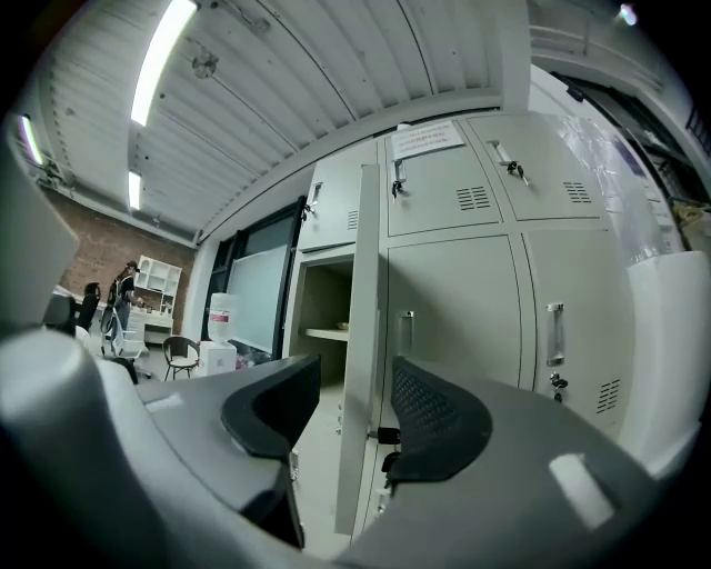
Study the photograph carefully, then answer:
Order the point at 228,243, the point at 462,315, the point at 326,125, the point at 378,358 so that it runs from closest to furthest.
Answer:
1. the point at 462,315
2. the point at 378,358
3. the point at 326,125
4. the point at 228,243

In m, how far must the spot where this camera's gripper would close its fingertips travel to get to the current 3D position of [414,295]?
0.26

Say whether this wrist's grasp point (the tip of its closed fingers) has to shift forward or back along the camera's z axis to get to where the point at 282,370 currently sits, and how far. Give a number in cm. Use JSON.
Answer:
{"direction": "back", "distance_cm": 3.7}

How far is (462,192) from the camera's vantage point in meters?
0.33

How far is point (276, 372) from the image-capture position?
2.60 inches

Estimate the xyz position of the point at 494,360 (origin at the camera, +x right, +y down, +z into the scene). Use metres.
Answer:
(0.246, 0.143, 0.228)

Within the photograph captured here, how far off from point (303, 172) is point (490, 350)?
6.399 ft

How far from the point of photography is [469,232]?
30.3cm

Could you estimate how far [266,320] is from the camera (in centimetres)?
174.9

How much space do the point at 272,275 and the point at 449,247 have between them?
6.383 feet

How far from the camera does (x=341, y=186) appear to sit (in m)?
0.52

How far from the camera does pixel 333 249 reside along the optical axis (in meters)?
0.47

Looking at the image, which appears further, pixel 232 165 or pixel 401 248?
pixel 232 165

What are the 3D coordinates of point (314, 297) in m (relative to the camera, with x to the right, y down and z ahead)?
(-0.139, 0.061, 0.568)

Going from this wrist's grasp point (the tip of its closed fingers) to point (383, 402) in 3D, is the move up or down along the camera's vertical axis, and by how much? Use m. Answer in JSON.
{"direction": "down", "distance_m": 0.204}

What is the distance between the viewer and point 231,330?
133.5 cm

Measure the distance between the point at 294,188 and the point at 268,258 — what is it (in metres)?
0.93

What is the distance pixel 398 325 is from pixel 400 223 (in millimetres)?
236

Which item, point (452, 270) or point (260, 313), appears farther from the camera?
point (260, 313)

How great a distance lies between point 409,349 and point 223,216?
3.44 meters

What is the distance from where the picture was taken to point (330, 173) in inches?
22.17

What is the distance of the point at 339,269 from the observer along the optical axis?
0.59 meters

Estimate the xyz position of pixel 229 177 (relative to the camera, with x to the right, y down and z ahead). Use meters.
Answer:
(-1.733, -1.412, 1.772)

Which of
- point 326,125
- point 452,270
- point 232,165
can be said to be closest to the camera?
point 452,270

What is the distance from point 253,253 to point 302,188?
1246 mm

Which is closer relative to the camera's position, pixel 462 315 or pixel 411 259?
pixel 462 315

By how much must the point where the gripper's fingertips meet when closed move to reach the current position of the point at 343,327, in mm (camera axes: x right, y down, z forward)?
(-36, 125, 504)
